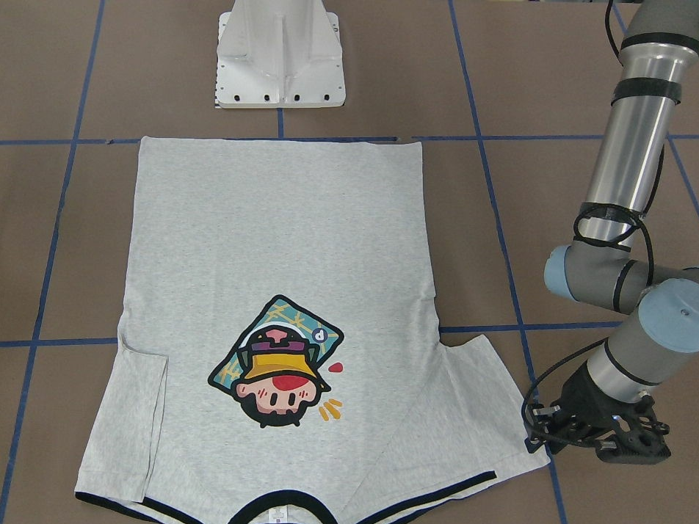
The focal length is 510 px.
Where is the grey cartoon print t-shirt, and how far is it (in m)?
(281, 358), 0.813 m
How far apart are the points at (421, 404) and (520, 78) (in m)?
0.746
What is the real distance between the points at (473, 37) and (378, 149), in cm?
39.4
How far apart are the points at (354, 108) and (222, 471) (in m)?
0.725
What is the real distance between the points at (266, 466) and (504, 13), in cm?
111.2
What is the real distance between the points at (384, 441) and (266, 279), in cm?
32.5
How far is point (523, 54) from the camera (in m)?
1.130
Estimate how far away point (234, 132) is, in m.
1.007
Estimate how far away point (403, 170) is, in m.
0.978
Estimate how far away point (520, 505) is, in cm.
73.6
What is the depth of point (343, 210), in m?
0.939
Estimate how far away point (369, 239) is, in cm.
91.2
